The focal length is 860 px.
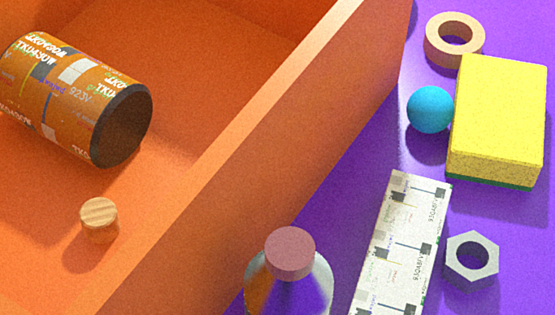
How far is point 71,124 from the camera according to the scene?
0.655m

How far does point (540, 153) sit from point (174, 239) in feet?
1.071

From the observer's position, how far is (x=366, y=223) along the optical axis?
67.7 centimetres

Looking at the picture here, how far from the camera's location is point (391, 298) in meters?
0.599

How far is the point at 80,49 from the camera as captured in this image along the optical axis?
2.560 ft

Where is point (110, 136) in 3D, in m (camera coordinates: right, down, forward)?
(-0.128, -0.016, 0.663)

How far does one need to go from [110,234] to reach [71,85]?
0.116 meters

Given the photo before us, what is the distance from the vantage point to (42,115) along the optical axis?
0.666m

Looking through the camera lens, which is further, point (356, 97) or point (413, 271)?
point (356, 97)

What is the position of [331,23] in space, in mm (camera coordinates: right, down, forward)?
(35, -88, 568)

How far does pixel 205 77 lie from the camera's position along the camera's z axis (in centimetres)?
76.1

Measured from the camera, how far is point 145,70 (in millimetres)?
766

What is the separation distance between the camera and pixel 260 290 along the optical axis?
1.717 feet

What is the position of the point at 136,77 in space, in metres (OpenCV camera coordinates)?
(-0.124, -0.070, 0.761)

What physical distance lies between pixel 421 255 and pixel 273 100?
0.572 feet

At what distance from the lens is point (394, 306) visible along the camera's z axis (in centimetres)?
59.5

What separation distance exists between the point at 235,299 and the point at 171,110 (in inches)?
7.33

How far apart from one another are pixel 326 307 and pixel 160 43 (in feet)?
1.137

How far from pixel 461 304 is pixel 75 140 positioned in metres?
0.314
